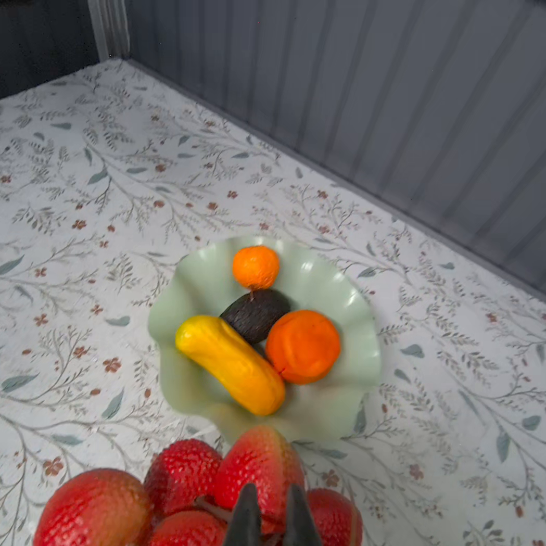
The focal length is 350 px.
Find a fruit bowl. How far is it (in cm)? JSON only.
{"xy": [317, 415], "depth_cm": 33.3}
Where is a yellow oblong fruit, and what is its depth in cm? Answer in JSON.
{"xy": [206, 339], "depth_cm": 31.3}
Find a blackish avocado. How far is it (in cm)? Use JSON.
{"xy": [262, 306], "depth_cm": 37.0}
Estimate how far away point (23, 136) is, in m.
0.523
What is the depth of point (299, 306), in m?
0.419
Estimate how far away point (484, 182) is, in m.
0.508
